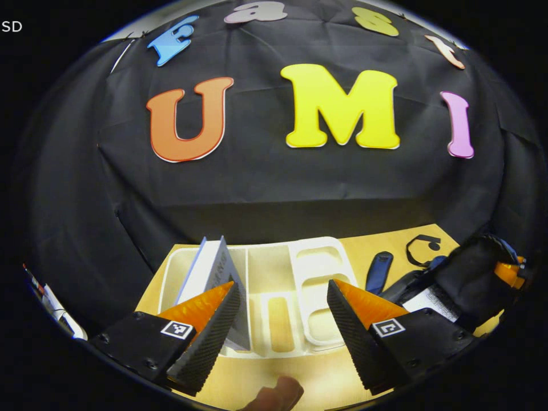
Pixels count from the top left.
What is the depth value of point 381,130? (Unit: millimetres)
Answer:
Around 402 millimetres.
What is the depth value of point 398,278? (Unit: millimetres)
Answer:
Around 365 millimetres.
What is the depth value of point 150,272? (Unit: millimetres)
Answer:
Around 640 millimetres.
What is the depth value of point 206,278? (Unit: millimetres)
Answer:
Around 187 millimetres.
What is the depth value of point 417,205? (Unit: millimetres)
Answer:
Around 495 millimetres.
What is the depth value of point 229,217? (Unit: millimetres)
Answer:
Around 529 millimetres.
